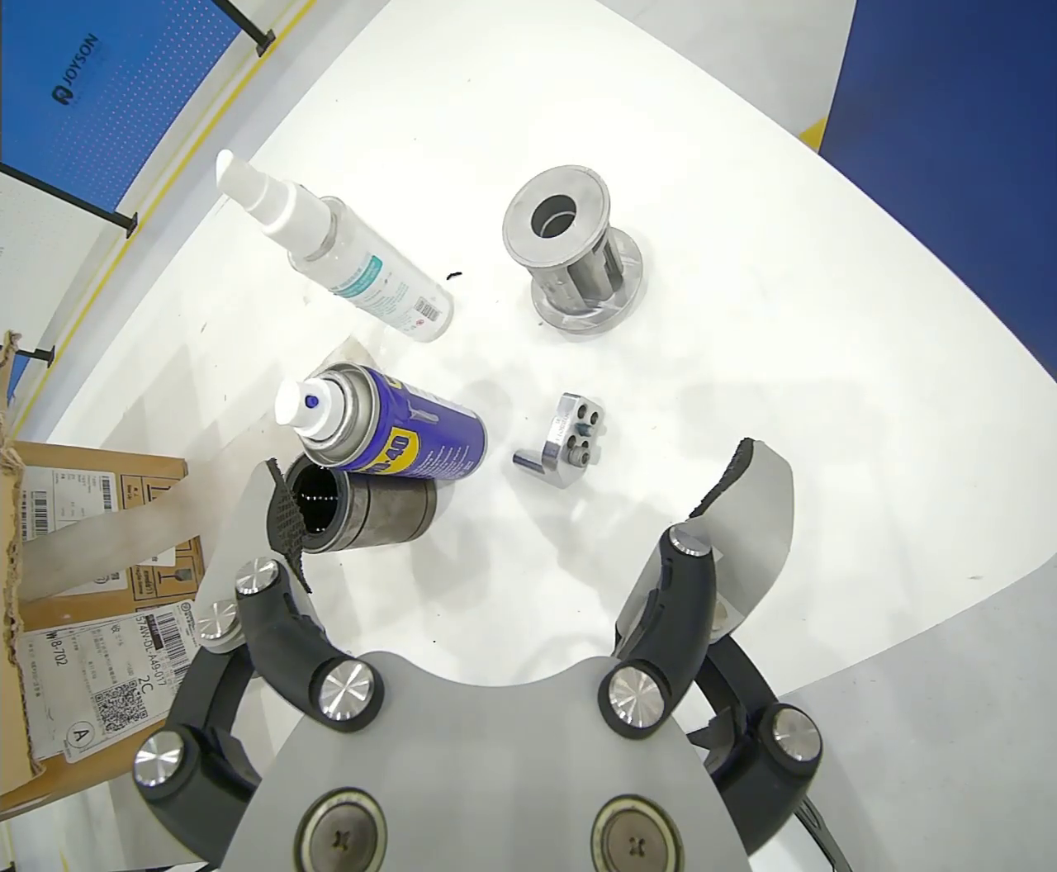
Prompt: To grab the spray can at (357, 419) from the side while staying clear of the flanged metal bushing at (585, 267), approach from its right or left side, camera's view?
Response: Left.

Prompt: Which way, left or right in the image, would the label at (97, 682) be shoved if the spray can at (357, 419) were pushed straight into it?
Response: Left.

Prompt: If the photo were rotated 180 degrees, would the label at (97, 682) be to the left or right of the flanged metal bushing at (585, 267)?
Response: Right.

